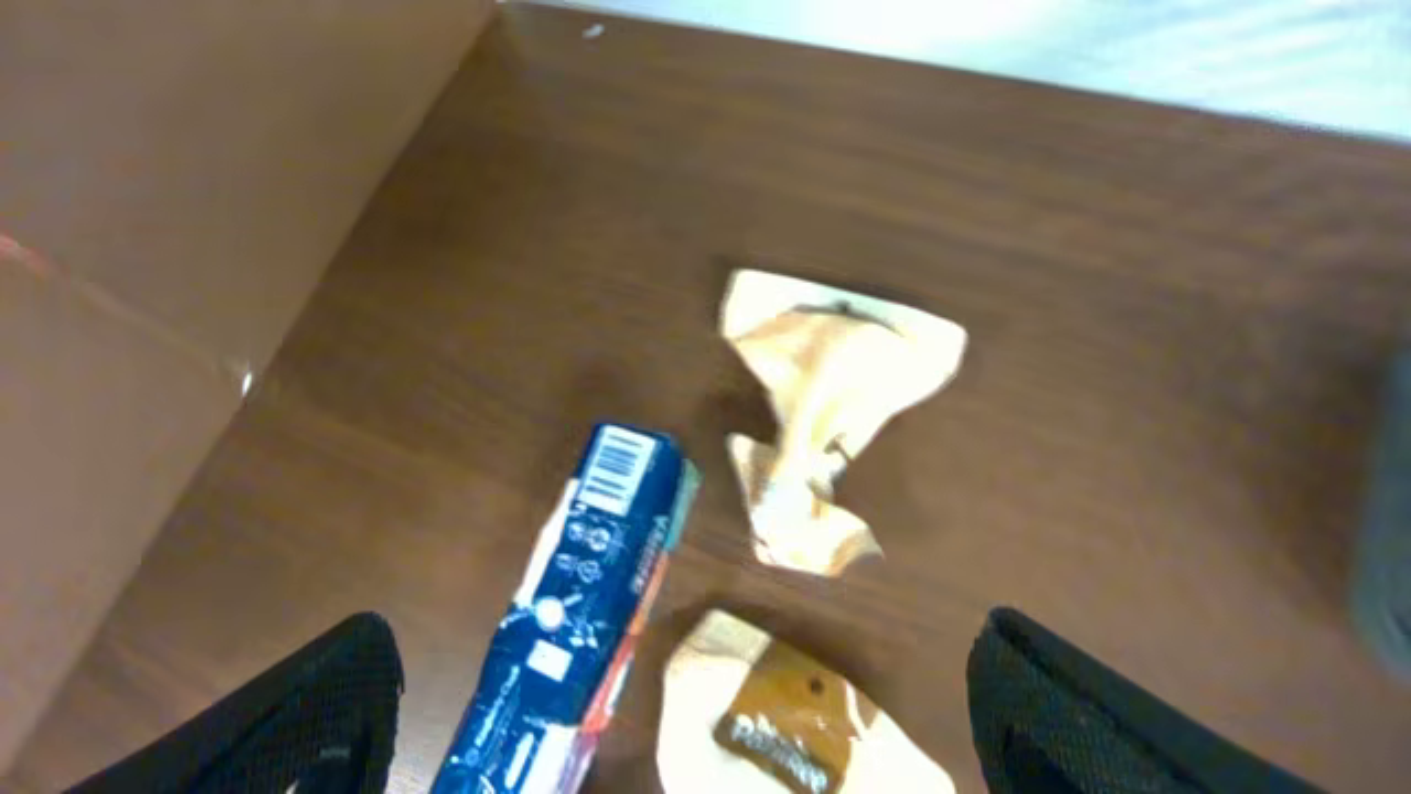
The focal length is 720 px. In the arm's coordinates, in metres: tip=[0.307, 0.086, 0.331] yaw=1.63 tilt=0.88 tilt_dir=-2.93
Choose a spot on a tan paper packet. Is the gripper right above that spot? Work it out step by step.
Tan paper packet: at (772, 728)
Going straight down, the gripper lands at: (807, 696)
Gap right in the picture ≈ -0.019 m
Gap up in the picture ≈ -0.016 m
Picture right, in the arm's axes = (cos(yaw), sin(yaw)) = (cos(1.63), sin(1.63)) = (-0.059, 0.998)
Picture up, in the arm's axes = (-sin(yaw), cos(yaw)) = (-0.998, -0.059)
Move = gap right × picture right + gap up × picture up = -0.019 × (-0.059, 0.998) + (-0.016) × (-0.998, -0.059) = (0.017, -0.018) m
Goal = tip + move = (0.307, 0.086) + (0.017, -0.018) = (0.324, 0.068) m
Distance to move = √(0.017² + (-0.018)²) = 0.025 m
Lined up (within 0.02 m)? 0.025 ≥ 0.02, so no
